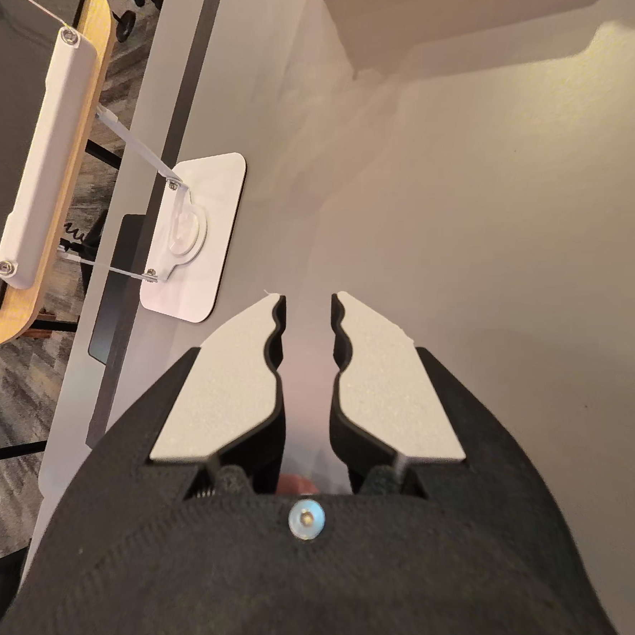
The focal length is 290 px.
The camera is separated from the wooden table at pixel x=82, y=132 by 24.6 centimeters.
Relative to the camera, the bare grey table at pixel x=449, y=236 sits at a depth of 23.6 centimeters.
From where the picture was taken, the spot at x=142, y=215 is about 47.1 centimeters away.
Along the depth axis, the spot at x=282, y=248 lies beyond the spot at x=304, y=609 by 27.9 centimeters.
Of the spot at x=6, y=327 and the spot at x=114, y=490, the one with the larger depth is the spot at x=6, y=327.
